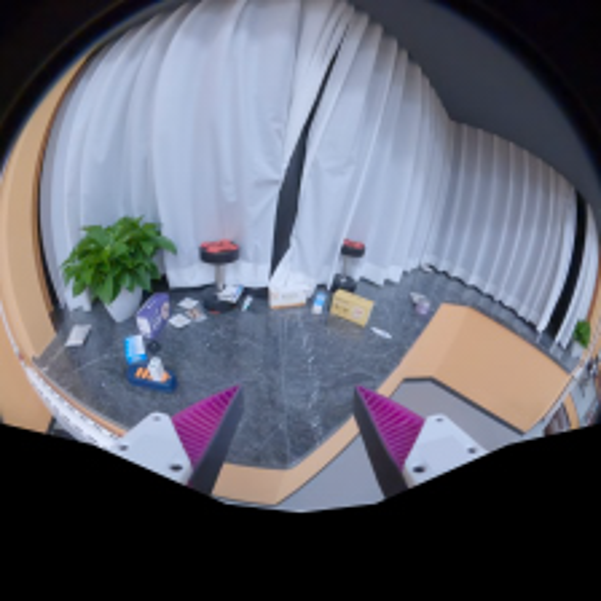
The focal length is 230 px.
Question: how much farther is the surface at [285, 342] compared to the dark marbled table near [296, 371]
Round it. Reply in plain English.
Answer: Looks like 12 cm.

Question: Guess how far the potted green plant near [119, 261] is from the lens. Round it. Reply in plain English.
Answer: The potted green plant near [119, 261] sits about 59 cm away.

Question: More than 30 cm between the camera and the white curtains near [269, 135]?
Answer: yes

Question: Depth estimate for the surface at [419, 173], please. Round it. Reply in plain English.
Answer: 109 cm from the camera.

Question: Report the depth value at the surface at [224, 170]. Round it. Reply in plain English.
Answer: Somewhere near 69 cm.

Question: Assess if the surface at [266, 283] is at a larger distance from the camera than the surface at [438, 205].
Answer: no

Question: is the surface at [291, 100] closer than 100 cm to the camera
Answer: yes

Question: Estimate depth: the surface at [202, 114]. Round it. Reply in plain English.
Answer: Roughly 54 cm from the viewpoint.

